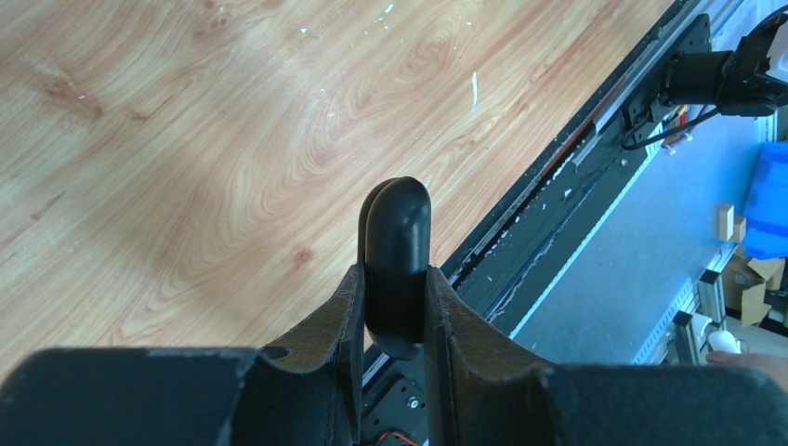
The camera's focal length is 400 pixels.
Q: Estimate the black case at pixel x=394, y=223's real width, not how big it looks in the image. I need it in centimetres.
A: My estimate is 2.2 cm.
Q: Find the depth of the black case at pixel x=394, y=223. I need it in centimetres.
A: About 13.2 cm from the camera.
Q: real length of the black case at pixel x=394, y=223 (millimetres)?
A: 62 mm.
